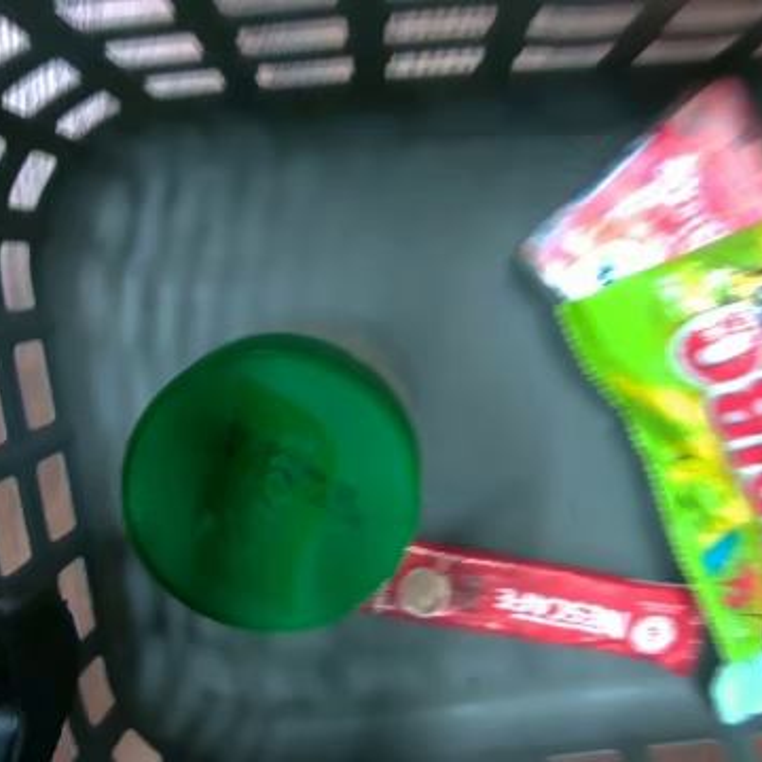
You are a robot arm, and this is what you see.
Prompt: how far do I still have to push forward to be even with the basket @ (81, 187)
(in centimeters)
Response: 14.6

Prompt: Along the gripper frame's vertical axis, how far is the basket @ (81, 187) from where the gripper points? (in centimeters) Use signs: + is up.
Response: 3.3

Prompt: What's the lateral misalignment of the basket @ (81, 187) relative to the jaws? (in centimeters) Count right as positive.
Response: -10.7

